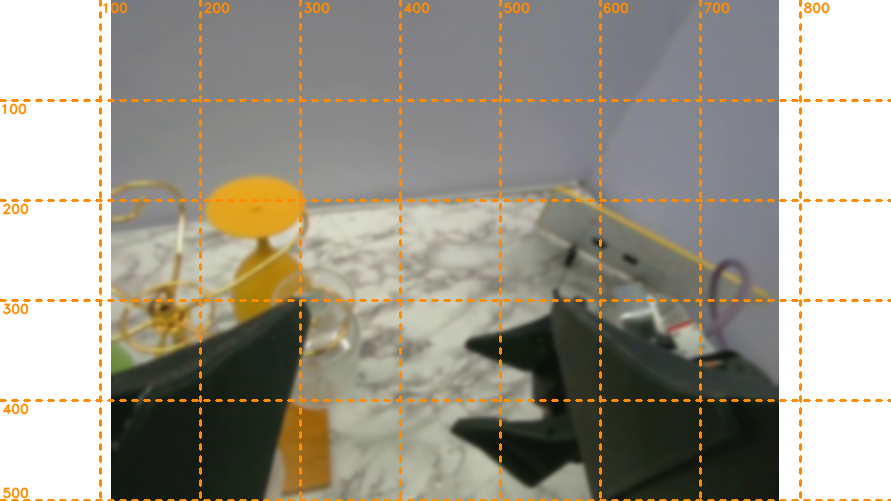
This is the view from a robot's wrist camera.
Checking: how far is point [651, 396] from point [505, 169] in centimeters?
90.6 centimetres
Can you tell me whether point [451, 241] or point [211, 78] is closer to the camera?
point [211, 78]
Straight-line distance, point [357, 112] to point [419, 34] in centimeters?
16.2 centimetres
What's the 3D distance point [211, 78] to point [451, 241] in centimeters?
48.6 centimetres
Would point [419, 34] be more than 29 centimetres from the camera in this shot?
yes
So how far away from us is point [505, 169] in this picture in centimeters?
95.0 centimetres
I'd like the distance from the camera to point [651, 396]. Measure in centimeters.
7.8 centimetres
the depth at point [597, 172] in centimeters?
108.2 centimetres
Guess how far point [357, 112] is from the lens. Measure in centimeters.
68.9 centimetres
